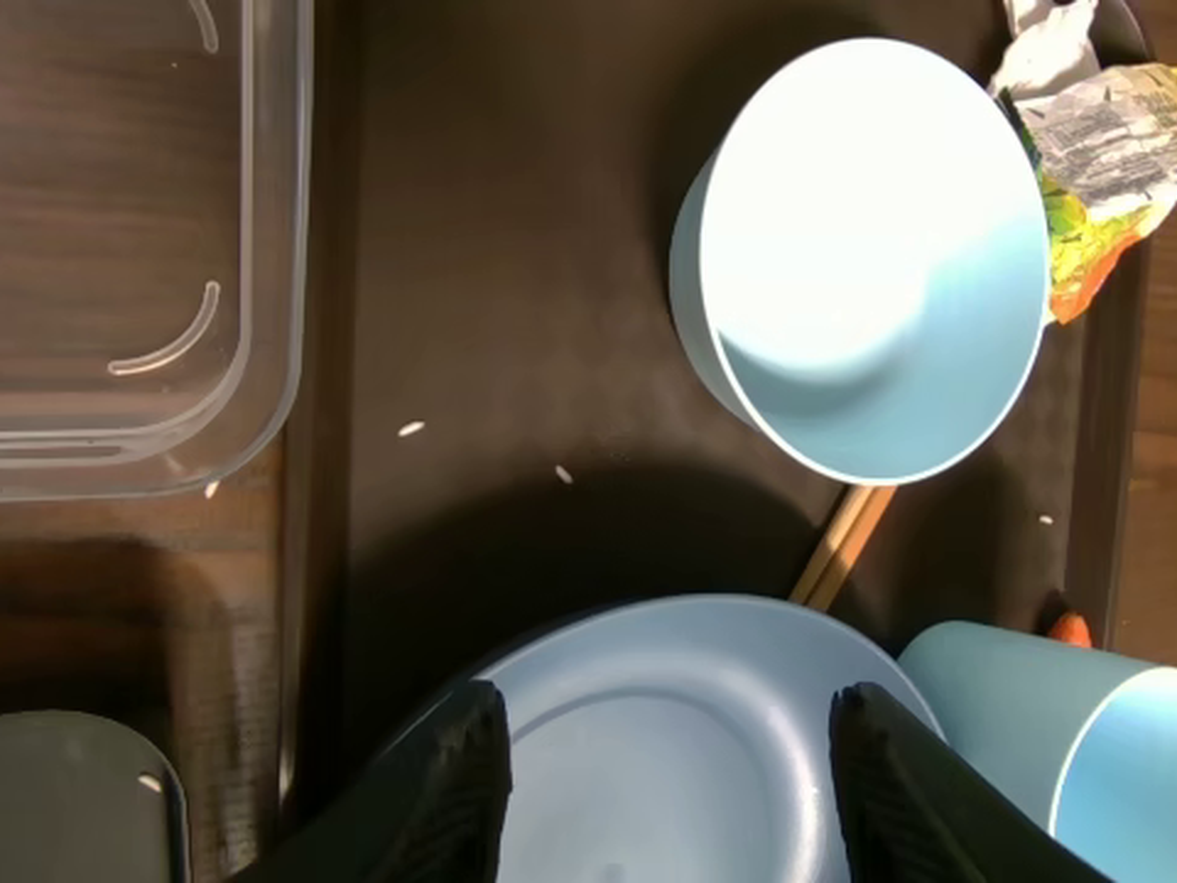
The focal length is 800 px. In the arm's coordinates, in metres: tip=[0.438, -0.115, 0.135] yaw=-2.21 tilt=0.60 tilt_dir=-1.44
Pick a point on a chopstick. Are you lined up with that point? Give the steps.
Chopstick: pixel (861, 506)
Where the gripper would land if lowered straight down: (450, 538)
Error right in the image ≈ 0.137 m
Error up in the image ≈ 0.003 m
Image right, in the arm's axes = (cos(yaw), sin(yaw)) = (cos(-2.21), sin(-2.21)) = (-0.597, -0.803)
Image up, in the arm's axes = (-sin(yaw), cos(yaw)) = (0.803, -0.597)
Move = error right × image right + error up × image up = 0.137 × (-0.597, -0.803) + 0.003 × (0.803, -0.597) = (-0.079, -0.112) m
New position = tip + move = (0.438, -0.115) + (-0.079, -0.112) = (0.359, -0.227) m
Length of the move = √((-0.079)² + (-0.112)²) = 0.137 m
Lined up (within 0.02 m)? 0.137 ≥ 0.02, so no
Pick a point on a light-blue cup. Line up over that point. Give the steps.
Light-blue cup: pixel (1080, 724)
Where the gripper would land if lowered straight down: (450, 538)
Error right in the image ≈ 0.154 m
Error up in the image ≈ -0.049 m
Image right, in the arm's axes = (cos(yaw), sin(yaw)) = (cos(-2.21), sin(-2.21)) = (-0.597, -0.803)
Image up, in the arm's axes = (-sin(yaw), cos(yaw)) = (0.803, -0.597)
Move = error right × image right + error up × image up = 0.154 × (-0.597, -0.803) + (-0.049) × (0.803, -0.597) = (-0.131, -0.094) m
New position = tip + move = (0.438, -0.115) + (-0.131, -0.094) = (0.307, -0.209) m
Length of the move = √((-0.131)² + (-0.094)²) = 0.161 m
Already lined up (within 0.02 m)? 0.161 ≥ 0.02, so no
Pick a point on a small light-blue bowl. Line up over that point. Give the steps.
Small light-blue bowl: pixel (861, 248)
Where the gripper would land if lowered straight down: (450, 538)
Error right in the image ≈ 0.130 m
Error up in the image ≈ 0.089 m
Image right, in the arm's axes = (cos(yaw), sin(yaw)) = (cos(-2.21), sin(-2.21)) = (-0.597, -0.803)
Image up, in the arm's axes = (-sin(yaw), cos(yaw)) = (0.803, -0.597)
Move = error right × image right + error up × image up = 0.130 × (-0.597, -0.803) + 0.089 × (0.803, -0.597) = (-0.006, -0.158) m
New position = tip + move = (0.438, -0.115) + (-0.006, -0.158) = (0.432, -0.273) m
Length of the move = √((-0.006)² + (-0.158)²) = 0.158 m
Already lined up (within 0.02 m)? 0.158 ≥ 0.02, so no
